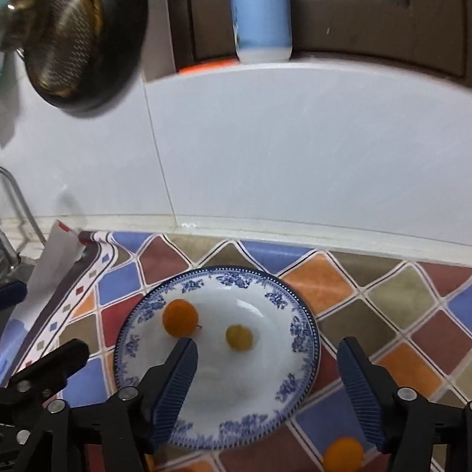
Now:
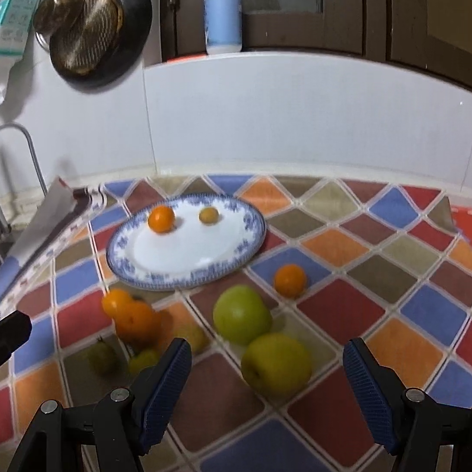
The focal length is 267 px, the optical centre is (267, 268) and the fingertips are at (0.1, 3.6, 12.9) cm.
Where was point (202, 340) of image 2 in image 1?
out of view
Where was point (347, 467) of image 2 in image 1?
out of view
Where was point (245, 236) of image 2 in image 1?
[292, 365]
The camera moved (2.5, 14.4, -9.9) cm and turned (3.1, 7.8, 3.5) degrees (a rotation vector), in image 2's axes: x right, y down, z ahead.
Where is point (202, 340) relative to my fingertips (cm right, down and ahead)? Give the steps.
Match in image 1: out of view, so can't triangulate
Depth by eye ≈ 20.9 cm
Right of the camera ≈ -5.4 cm
Down from the camera ≈ 5.9 cm
From the fingertips = (right, down, depth) - fingertips = (-5.4, 5.9, 20.9) - (0.1, 3.6, 12.9) = (-5.5, 2.3, 8.0) cm
Is that point where the fingertips would close? no
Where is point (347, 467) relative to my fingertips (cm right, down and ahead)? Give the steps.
Match in image 1: out of view, so can't triangulate
Depth by eye ≈ 14.1 cm
Right of the camera ≈ 5.5 cm
Down from the camera ≈ 13.8 cm
From the fingertips = (right, down, depth) - fingertips = (5.5, 13.8, 14.1) - (0.1, 3.6, 12.9) = (5.4, 10.2, 1.2) cm
Is that point where the fingertips would close? no
